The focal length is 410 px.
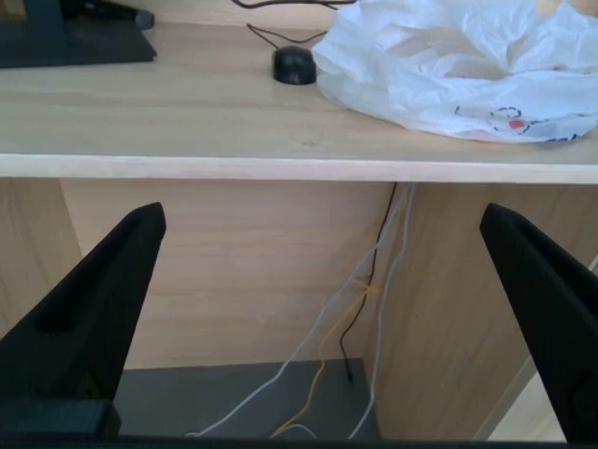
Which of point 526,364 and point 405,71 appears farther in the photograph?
point 526,364

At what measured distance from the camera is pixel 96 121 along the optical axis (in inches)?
13.89

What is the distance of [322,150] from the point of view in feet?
1.107

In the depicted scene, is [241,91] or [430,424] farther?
[430,424]

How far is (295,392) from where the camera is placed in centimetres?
116.0

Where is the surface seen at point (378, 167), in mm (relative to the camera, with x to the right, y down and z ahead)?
(62, -45, 329)

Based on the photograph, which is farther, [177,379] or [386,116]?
[177,379]

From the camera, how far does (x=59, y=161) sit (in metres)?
0.298

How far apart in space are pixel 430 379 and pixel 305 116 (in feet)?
2.162

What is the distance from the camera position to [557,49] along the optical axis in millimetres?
458

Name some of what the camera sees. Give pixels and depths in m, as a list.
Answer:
- black mouse (294, 66): 0.477 m
- bag (471, 62): 0.493 m

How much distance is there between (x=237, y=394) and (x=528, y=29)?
107.2 cm

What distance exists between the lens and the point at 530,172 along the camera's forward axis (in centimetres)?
34.7

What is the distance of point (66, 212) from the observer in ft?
2.750

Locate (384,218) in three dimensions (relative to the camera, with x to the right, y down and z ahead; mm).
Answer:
(194, -10, 947)

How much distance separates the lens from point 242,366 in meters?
1.203

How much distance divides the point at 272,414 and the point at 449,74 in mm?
971

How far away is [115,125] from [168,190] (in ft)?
1.691
